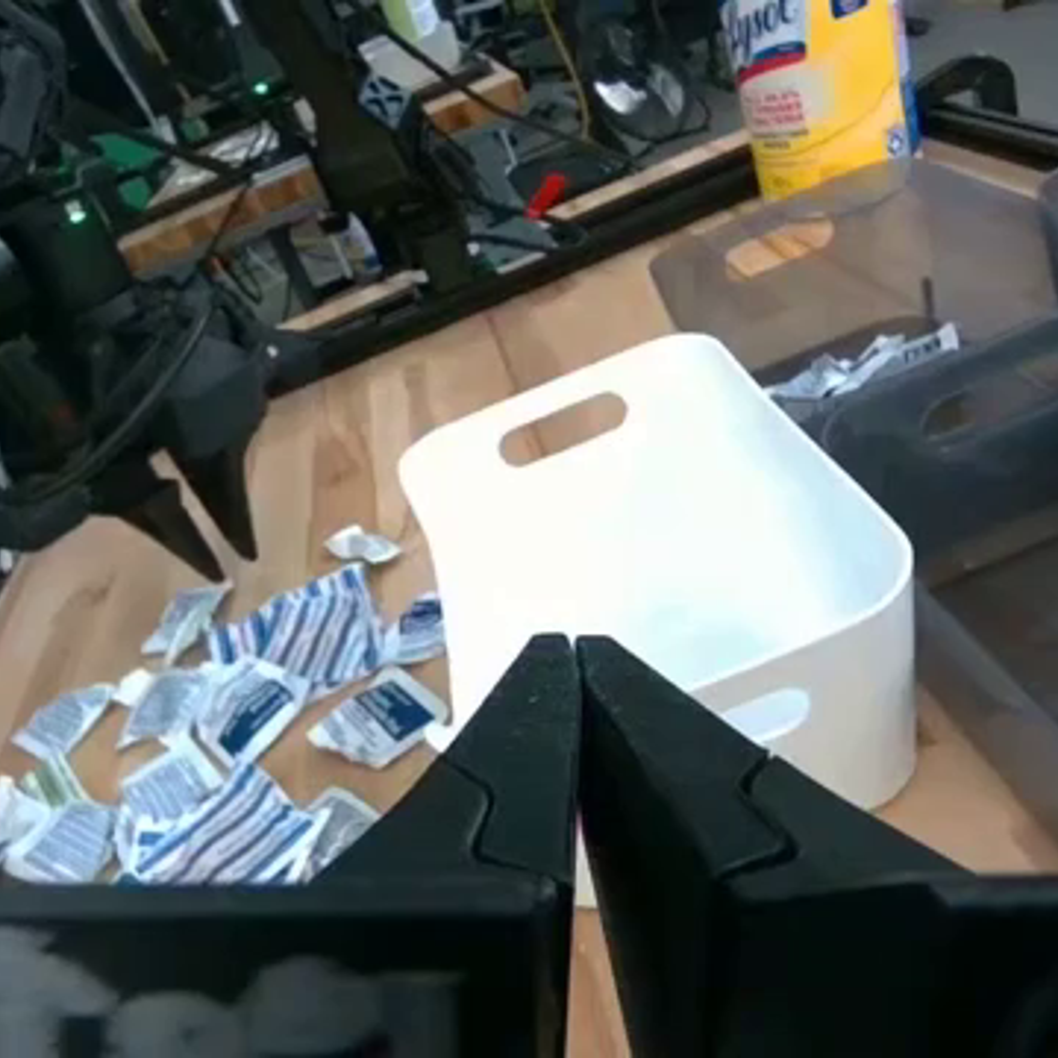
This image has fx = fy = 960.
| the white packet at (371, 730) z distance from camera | 39 cm |
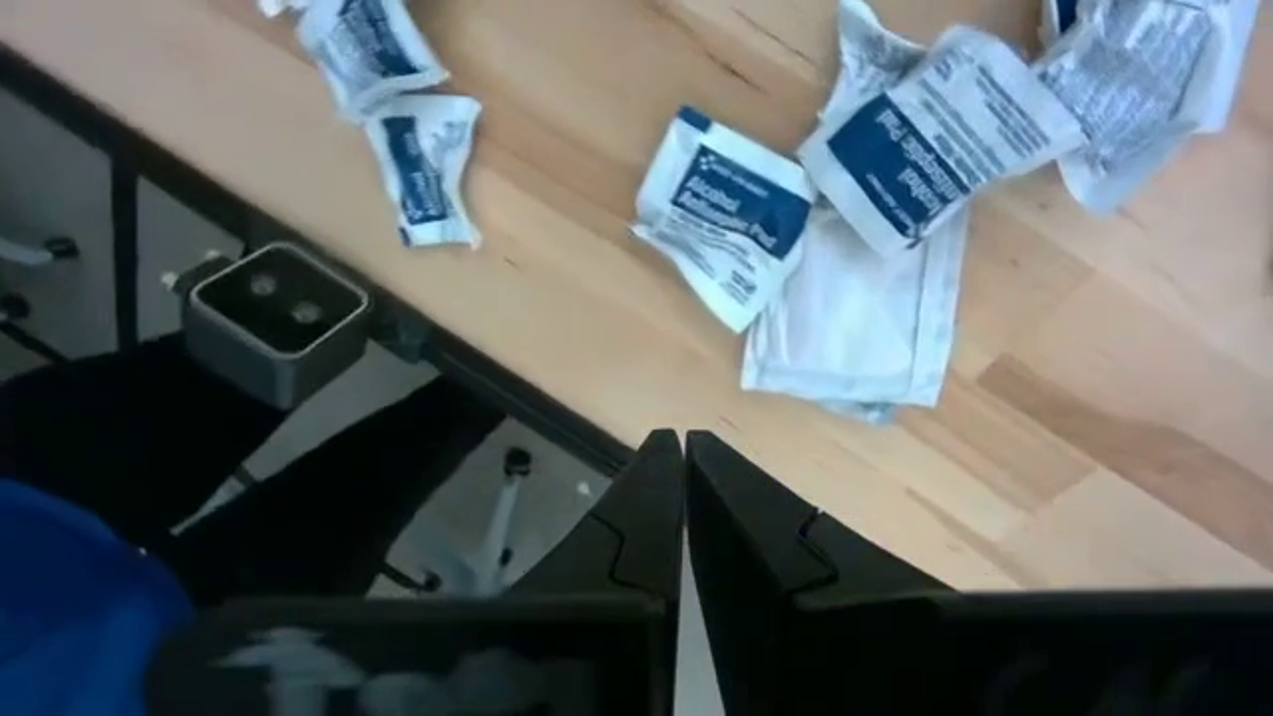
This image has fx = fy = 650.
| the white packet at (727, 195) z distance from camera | 18 cm |
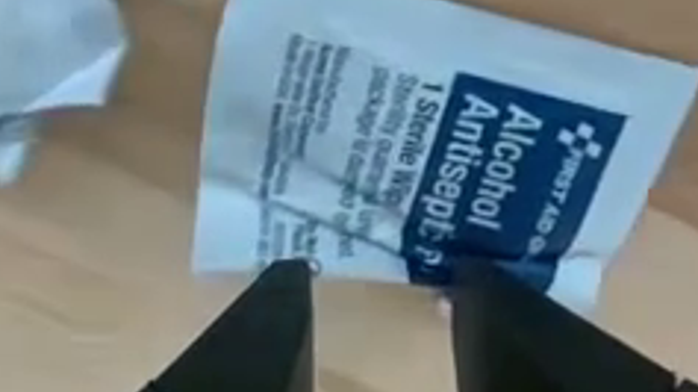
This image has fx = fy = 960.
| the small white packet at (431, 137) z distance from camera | 11 cm |
